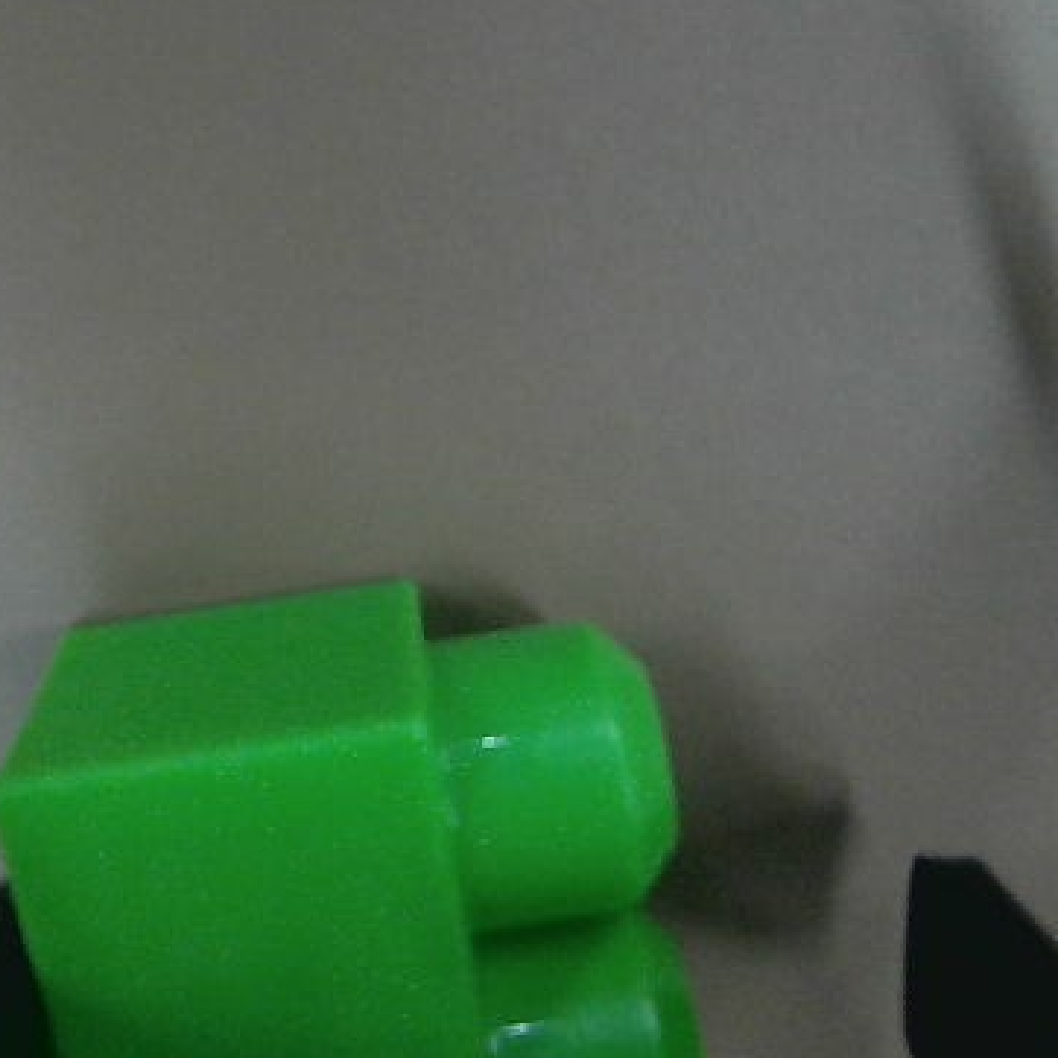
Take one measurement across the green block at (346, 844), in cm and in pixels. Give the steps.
Physical size ≈ 5.9 cm
Edges: (4, 844), (670, 844)
Size in the image = 670 - 4 = 666 px
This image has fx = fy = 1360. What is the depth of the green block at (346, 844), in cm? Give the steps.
Distance from the camera = focal length × physical size / size in the image = 1360 × 5.9 / 666 = 12.0 cm
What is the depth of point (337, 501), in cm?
13.9
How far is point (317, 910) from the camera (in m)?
0.116
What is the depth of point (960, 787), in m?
0.148
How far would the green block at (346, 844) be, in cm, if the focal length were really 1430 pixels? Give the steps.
Distance from the camera = focal length × physical size / size in the image = 1430 × 5.9 / 666 = 12.7 cm
